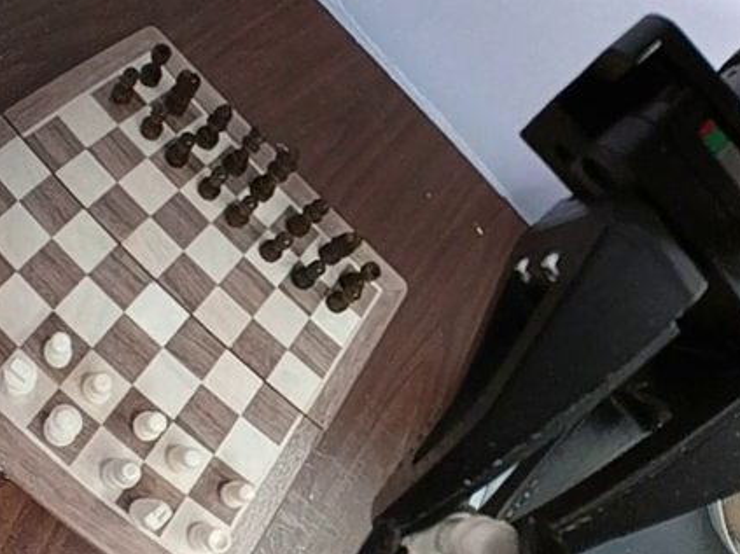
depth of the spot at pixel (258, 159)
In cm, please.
42 cm from the camera.
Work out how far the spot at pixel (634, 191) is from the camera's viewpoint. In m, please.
It's about 0.09 m away.
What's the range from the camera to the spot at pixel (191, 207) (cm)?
Close to 38 cm.
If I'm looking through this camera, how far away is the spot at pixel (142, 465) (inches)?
Roughly 12 in from the viewpoint.
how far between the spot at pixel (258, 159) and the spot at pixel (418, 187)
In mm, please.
Best guess: 181 mm.
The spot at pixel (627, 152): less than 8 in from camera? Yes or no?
Yes.
